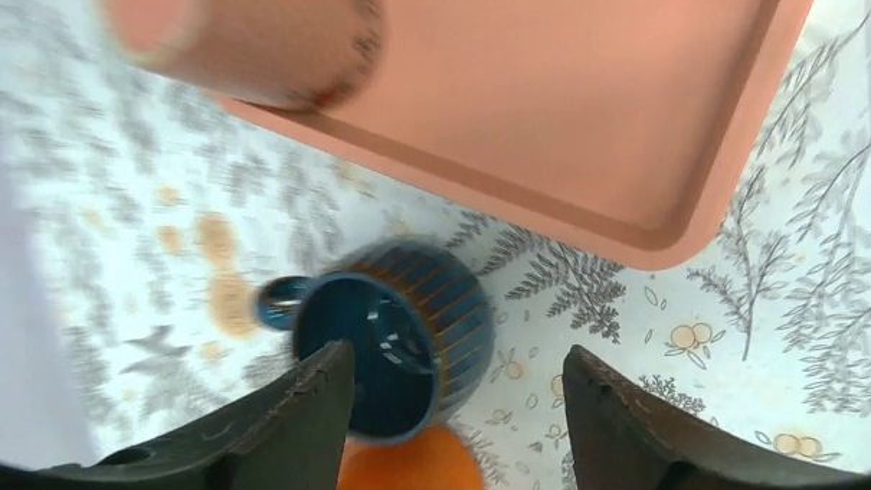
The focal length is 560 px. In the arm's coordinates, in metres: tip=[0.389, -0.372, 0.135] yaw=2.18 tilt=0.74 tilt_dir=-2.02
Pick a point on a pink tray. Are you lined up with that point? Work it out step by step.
Pink tray: at (573, 87)
Where the gripper would land if lowered vertically: (561, 275)
Error right in the image ≈ 0.005 m
Error up in the image ≈ 0.077 m
Image right, in the arm's axes = (cos(yaw), sin(yaw)) = (cos(2.18), sin(2.18)) = (-0.572, 0.820)
Image up, in the arm's axes = (-sin(yaw), cos(yaw)) = (-0.820, -0.572)
Move = error right × image right + error up × image up = 0.005 × (-0.572, 0.820) + 0.077 × (-0.820, -0.572) = (-0.066, -0.040) m
Target = tip + move = (0.389, -0.372) + (-0.066, -0.040) = (0.323, -0.412) m
Length of the move = √((-0.066)² + (-0.040)²) = 0.077 m
Lined up (within 0.02 m)? 0.077 ≥ 0.02, so no
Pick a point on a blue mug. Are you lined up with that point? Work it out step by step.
Blue mug: at (405, 301)
Where the gripper would land if lowered vertically: (561, 275)
Error right in the image ≈ -0.044 m
Error up in the image ≈ -0.001 m
Image right, in the arm's axes = (cos(yaw), sin(yaw)) = (cos(2.18), sin(2.18)) = (-0.572, 0.820)
Image up, in the arm's axes = (-sin(yaw), cos(yaw)) = (-0.820, -0.572)
Move = error right × image right + error up × image up = -0.044 × (-0.572, 0.820) + (-0.001) × (-0.820, -0.572) = (0.026, -0.036) m
Target = tip + move = (0.389, -0.372) + (0.026, -0.036) = (0.415, -0.408) m
Length of the move = √(0.026² + (-0.036)²) = 0.044 m
Lined up (within 0.02 m)? 0.044 ≥ 0.02, so no
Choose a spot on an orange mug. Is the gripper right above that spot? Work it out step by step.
Orange mug: at (267, 20)
Where the gripper would land if lowered vertically: (561, 275)
Error right in the image ≈ -0.081 m
Error up in the image ≈ 0.094 m
Image right, in the arm's axes = (cos(yaw), sin(yaw)) = (cos(2.18), sin(2.18)) = (-0.572, 0.820)
Image up, in the arm's axes = (-sin(yaw), cos(yaw)) = (-0.820, -0.572)
Move = error right × image right + error up × image up = -0.081 × (-0.572, 0.820) + 0.094 × (-0.820, -0.572) = (-0.031, -0.120) m
Target = tip + move = (0.389, -0.372) + (-0.031, -0.120) = (0.358, -0.492) m
Length of the move = √((-0.031)² + (-0.120)²) = 0.124 m
Lined up (within 0.02 m)? 0.124 ≥ 0.02, so no
